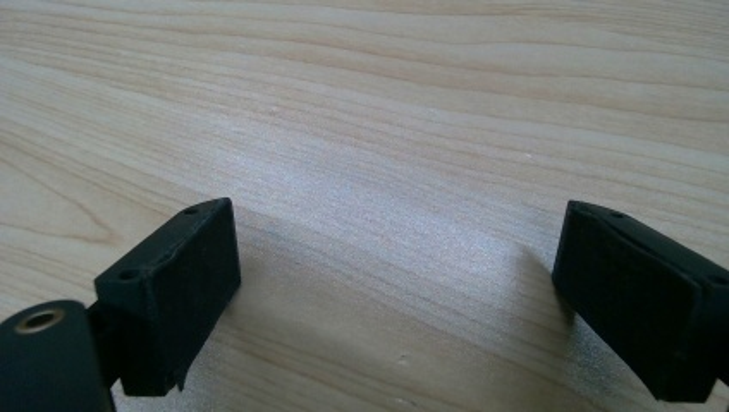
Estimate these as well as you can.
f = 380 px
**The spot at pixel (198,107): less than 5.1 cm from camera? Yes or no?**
No.

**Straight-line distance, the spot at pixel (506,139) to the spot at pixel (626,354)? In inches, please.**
2.8 in.

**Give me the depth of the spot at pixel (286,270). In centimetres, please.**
10.1 cm.

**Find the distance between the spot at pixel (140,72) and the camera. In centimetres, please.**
13.3 cm.

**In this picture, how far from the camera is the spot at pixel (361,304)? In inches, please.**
3.8 in.

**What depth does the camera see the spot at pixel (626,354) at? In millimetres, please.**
69 mm.

